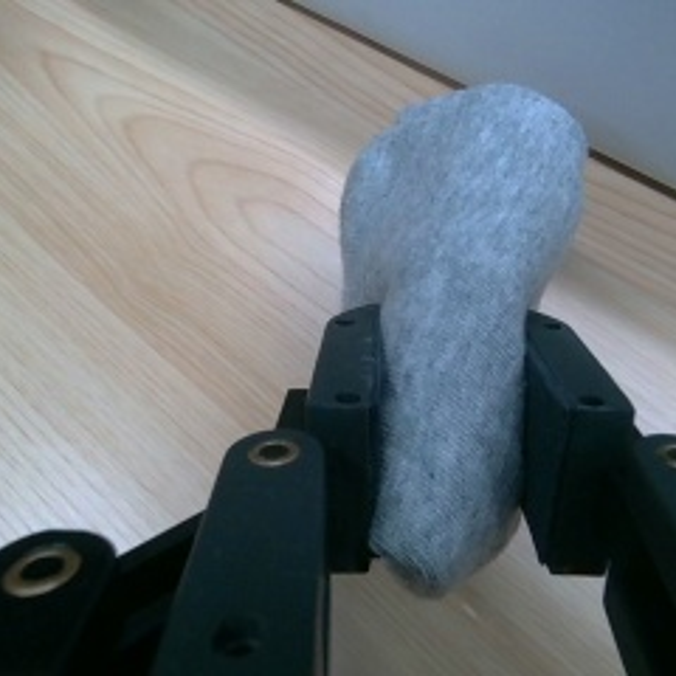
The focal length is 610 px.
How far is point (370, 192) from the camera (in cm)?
10.6
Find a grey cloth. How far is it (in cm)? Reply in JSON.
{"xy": [463, 187], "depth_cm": 9.0}
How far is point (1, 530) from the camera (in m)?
0.132
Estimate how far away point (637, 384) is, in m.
0.146
